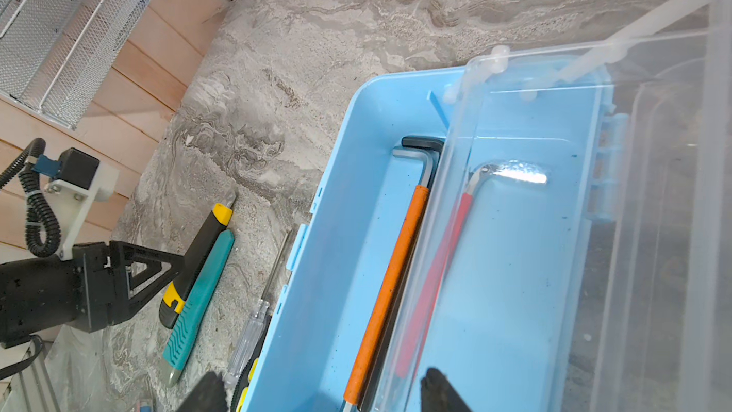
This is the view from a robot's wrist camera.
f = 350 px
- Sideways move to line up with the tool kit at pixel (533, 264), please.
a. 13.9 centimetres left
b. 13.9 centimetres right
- b
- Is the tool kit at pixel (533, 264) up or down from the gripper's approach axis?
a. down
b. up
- a
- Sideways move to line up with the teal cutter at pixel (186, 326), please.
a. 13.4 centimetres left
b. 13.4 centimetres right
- a
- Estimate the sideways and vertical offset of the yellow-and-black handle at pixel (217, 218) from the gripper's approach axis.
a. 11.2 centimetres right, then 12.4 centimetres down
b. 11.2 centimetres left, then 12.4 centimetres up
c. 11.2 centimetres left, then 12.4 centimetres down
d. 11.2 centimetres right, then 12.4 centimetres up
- c
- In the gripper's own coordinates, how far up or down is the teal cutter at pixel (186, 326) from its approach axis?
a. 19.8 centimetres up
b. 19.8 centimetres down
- b
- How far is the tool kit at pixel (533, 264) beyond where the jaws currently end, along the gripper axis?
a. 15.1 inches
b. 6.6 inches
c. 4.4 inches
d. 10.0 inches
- c
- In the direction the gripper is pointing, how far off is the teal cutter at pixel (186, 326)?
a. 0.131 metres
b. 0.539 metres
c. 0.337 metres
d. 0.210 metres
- d
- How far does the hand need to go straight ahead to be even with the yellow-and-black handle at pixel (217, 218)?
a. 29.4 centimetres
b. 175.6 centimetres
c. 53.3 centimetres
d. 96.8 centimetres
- a
